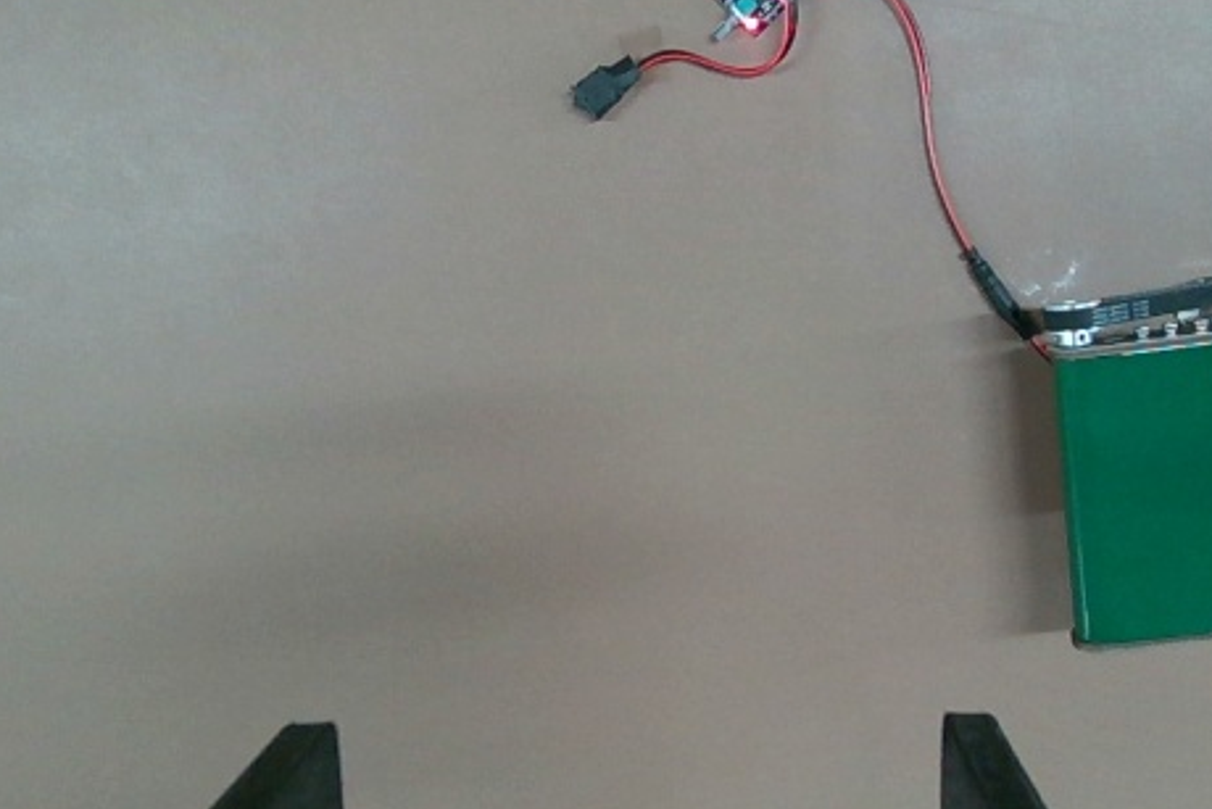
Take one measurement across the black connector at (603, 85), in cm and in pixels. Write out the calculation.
True size ≈ 3.8 cm
Endpoints: (581, 108), (631, 58)
Apparent size = √((631 − 581)² + (108 − 58)²) = 71 px
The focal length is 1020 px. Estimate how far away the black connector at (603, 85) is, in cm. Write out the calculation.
Distance from the camera = focal length × true size ÷ apparent size = 1020 × 3.8 ÷ 71 = 54.6 cm
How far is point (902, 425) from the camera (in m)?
0.578
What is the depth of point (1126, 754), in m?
0.602
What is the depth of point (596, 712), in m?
0.611
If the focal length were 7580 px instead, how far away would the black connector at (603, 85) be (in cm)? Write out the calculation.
Distance from the camera = focal length × true size ÷ apparent size = 7580 × 3.8 ÷ 71 = 405.7 cm
